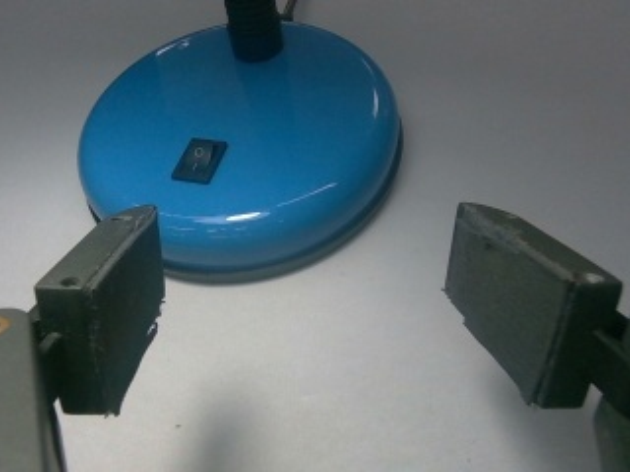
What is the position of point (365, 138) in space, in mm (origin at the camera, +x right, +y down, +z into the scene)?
(19, -37, 165)

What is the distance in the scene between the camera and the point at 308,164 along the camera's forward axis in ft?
0.519

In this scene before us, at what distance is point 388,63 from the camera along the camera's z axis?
0.227 meters

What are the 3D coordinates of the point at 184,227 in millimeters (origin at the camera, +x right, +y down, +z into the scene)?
(-46, -3, 147)

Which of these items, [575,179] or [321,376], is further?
[575,179]

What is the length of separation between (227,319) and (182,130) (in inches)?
3.07

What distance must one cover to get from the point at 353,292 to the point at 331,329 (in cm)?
1.6

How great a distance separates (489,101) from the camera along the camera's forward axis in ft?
0.681

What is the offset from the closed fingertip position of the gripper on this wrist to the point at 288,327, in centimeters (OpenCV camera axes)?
(-0.8, 2.5, 3.5)

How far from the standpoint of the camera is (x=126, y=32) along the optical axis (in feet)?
0.864

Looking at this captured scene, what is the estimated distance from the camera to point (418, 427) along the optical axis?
0.129m

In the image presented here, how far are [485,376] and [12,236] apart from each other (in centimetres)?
19.3

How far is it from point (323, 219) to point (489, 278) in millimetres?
72

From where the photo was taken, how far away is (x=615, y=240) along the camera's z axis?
0.534 ft

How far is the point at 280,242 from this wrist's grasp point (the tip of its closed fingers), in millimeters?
39

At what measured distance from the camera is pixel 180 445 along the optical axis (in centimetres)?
12.7

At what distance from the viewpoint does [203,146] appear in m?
0.161

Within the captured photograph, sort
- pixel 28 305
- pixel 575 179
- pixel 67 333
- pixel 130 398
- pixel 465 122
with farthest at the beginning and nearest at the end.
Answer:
pixel 465 122
pixel 575 179
pixel 28 305
pixel 130 398
pixel 67 333

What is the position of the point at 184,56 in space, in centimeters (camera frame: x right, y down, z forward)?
(-6.2, -8.5, 19.7)

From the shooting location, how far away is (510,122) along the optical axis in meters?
0.199

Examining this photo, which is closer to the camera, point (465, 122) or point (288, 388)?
point (288, 388)

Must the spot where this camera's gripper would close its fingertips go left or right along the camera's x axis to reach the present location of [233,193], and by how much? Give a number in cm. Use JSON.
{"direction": "left", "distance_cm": 2.7}

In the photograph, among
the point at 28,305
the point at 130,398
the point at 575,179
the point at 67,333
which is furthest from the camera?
the point at 575,179

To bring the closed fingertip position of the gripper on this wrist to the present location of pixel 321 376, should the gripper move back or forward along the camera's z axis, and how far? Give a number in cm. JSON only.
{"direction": "forward", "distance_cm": 2.5}

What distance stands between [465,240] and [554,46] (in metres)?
0.184

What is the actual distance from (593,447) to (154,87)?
0.203 metres

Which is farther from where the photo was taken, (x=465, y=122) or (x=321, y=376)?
(x=465, y=122)
